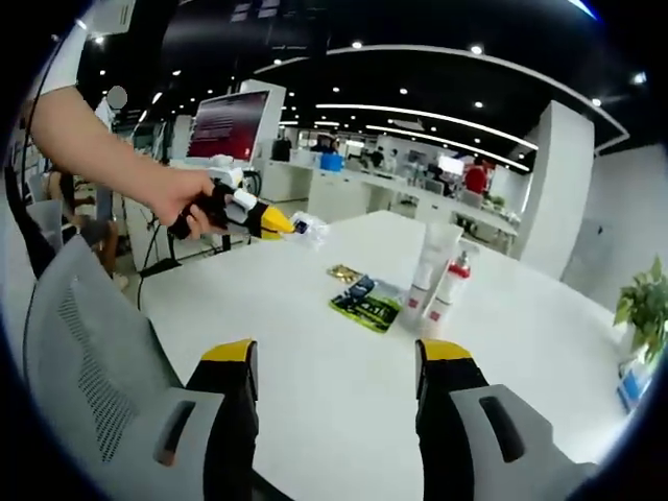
The estimated depth of pixel (300, 330) from the camera is 0.32 metres.
Measured from the camera, pixel (500, 187) is 4.45 metres away.
From the viewpoint of this photo, pixel (493, 166) is 4.52 metres away.
From the lens, pixel (433, 92) is about 3.06 metres away.
Comparing pixel (368, 371) and pixel (486, 139), the smaller distance from the camera belongs to pixel (368, 371).
Pixel (305, 154) is at a depth of 3.29 metres.
The estimated distance from pixel (500, 187) to pixel (486, 139) is 1.30 metres.
